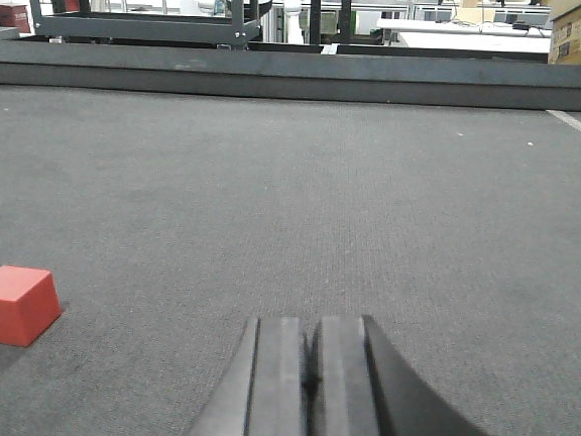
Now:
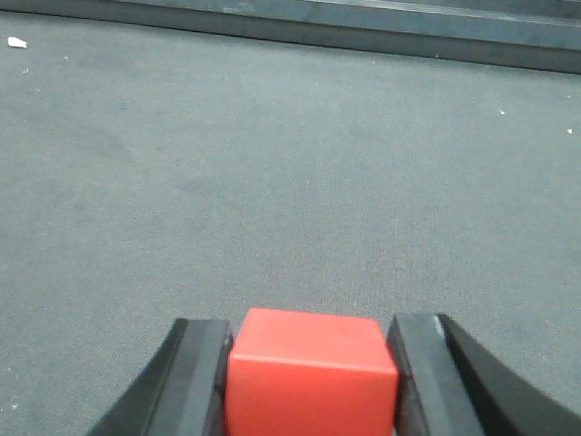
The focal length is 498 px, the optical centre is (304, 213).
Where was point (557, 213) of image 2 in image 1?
[535, 200]
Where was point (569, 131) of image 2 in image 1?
[529, 144]
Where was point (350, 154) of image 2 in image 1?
[310, 167]
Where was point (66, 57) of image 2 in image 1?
[5, 109]
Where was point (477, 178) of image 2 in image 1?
[446, 178]
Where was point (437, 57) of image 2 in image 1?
[389, 101]
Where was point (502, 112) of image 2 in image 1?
[460, 134]
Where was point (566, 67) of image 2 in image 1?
[513, 102]
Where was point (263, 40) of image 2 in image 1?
[216, 95]
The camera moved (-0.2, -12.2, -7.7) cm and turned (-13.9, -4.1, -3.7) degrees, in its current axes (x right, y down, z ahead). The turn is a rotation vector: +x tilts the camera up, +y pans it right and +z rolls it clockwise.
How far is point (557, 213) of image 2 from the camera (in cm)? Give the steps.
Same point in image 1: (535, 200)
Lens distortion: small
Corrected for the turn = (535, 200) rotated by (13.9, 4.1, 3.7) degrees = (593, 91)
Parallax in y = 91 - 213 = -122 px
Pixels from centre = 91 - 213 = -122 px
Depth = (focal length * move down - pixels from centre * move ahead) / parallax = (498 * (-12.2) - (-122) * (-7.7)) / (-122) = (-6075.6 - 939.4) / (-122) = -7015 / (-122) = 57.5 cm
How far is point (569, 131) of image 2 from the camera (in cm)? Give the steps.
Same point in image 1: (529, 144)
Lens distortion: small
Corrected for the turn = (529, 144) rotated by (13.9, 4.1, 3.7) degrees = (599, 27)
Parallax in y = 27 - 131 = -104 px
Pixels from centre = 27 - 213 = -186 px
Depth = (focal length * move down - pixels from centre * move ahead) / parallax = (498 * (-12.2) - (-186) * (-7.7)) / (-104) = (-6075.6 - 1432.2) / (-104) = -7507.8 / (-104) = 72.2 cm
